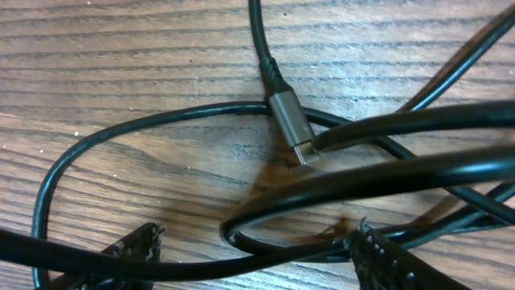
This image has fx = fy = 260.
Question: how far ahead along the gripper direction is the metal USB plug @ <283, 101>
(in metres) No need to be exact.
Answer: 0.03 metres

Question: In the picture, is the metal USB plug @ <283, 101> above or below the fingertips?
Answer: Above

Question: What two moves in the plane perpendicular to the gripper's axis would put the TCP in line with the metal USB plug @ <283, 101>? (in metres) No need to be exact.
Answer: Right 0.01 metres / up 0.04 metres

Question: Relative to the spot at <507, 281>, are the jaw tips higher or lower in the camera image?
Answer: Higher

